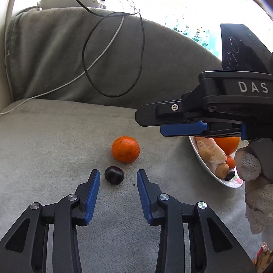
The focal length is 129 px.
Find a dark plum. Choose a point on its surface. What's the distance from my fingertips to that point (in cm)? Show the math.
Where the fingertips would meet: pixel (118, 173), depth ≈ 13.1 cm
Dark plum: pixel (114, 178), depth ≈ 14.2 cm
Forward = object depth - fingertip depth = 14.2 - 13.1 = 1.1 cm
Right of the fingertips ≈ -0.5 cm
Down from the fingertips ≈ 0.9 cm
Distance = √(forward² + right² + down²) = √(1.1² + (-0.5)² + 0.9²) = 1.5 cm
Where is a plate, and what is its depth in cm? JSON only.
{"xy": [205, 166], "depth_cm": 16.0}
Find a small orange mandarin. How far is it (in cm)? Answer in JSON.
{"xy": [125, 149], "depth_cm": 15.8}
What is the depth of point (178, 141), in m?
0.23
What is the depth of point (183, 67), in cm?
22.5
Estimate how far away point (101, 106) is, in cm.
25.2
